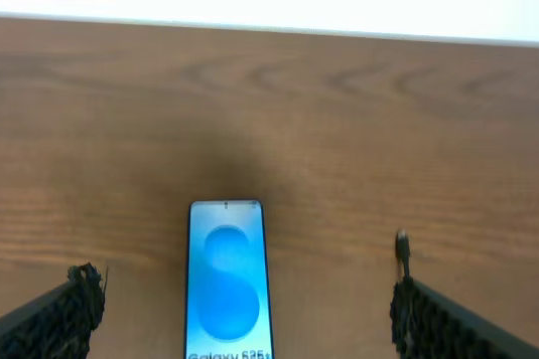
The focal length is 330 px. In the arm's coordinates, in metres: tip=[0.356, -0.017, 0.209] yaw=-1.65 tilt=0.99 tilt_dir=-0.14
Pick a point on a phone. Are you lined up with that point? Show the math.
Phone: pixel (228, 328)
Spot straight below the gripper: (220, 345)
Gap right in the image ≈ 0.006 m
Gap up in the image ≈ 0.014 m
Image right, in the arm's axes = (cos(yaw), sin(yaw)) = (cos(-1.65), sin(-1.65)) = (-0.079, -0.997)
Image up, in the arm's axes = (-sin(yaw), cos(yaw)) = (0.997, -0.079)
Move = gap right * image right + gap up * image up = 0.006 * (-0.079, -0.997) + 0.014 * (0.997, -0.079) = (0.013, -0.007) m
New position = tip + move = (0.356, -0.017) + (0.013, -0.007) = (0.369, -0.024) m
Distance to move = sqrt(0.013^2 + (-0.007)^2) = 0.015 m
Lined up (within 0.02 m)? 0.015 < 0.02, so yes
